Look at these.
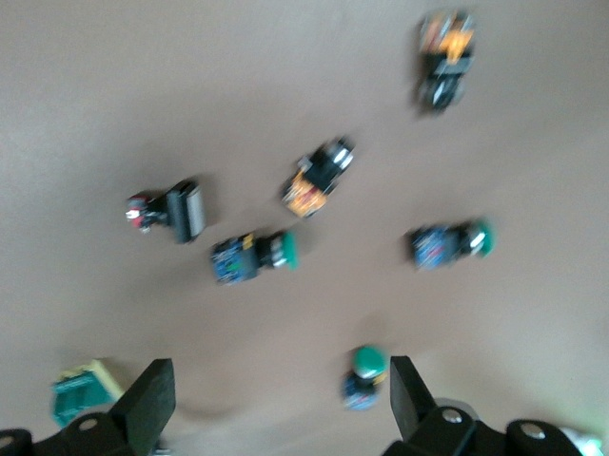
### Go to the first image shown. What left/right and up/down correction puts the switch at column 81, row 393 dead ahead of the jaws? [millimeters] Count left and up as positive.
[222, -136]

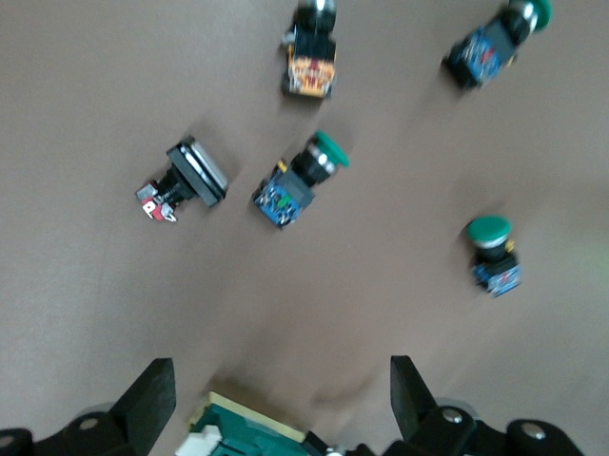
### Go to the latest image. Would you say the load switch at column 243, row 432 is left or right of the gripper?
left

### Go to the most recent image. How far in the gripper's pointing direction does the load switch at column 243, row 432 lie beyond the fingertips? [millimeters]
156

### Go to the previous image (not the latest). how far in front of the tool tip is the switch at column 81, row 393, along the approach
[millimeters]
204

